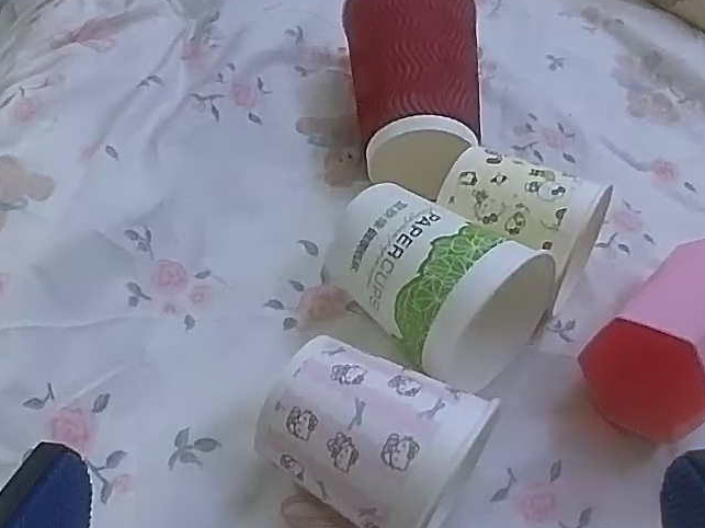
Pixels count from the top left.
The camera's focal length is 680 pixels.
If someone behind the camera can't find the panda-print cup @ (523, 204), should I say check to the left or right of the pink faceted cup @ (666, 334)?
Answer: left
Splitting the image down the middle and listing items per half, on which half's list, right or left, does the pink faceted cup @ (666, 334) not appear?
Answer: left
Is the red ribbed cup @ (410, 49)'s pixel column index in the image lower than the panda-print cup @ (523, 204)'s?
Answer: yes
